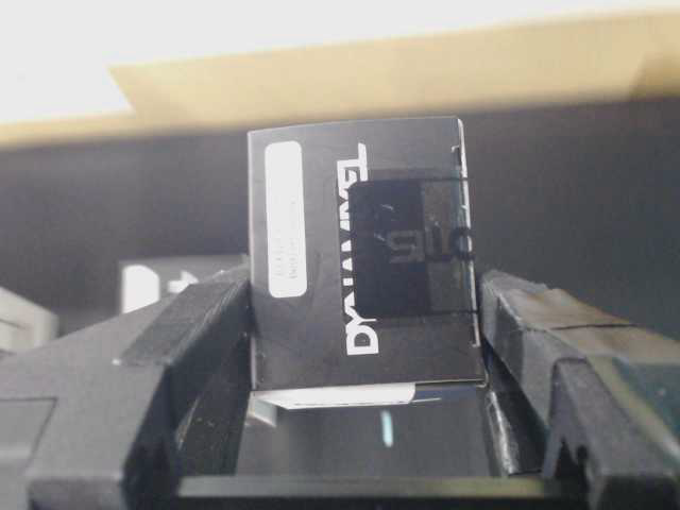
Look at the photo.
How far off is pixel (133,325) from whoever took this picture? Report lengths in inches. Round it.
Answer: 4 inches.
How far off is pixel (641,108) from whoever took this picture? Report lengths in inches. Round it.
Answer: 13 inches.
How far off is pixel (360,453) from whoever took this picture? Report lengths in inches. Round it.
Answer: 12 inches.
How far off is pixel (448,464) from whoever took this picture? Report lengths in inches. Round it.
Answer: 12 inches.
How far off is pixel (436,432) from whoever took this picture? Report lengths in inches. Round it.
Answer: 12 inches.
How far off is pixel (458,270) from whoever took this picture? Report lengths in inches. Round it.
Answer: 5 inches.
